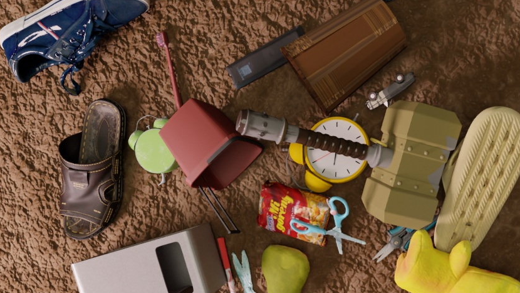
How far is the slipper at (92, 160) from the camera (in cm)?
104.6
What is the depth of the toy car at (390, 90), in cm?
95.4
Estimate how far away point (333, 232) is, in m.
0.946
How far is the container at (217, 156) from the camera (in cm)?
96.5
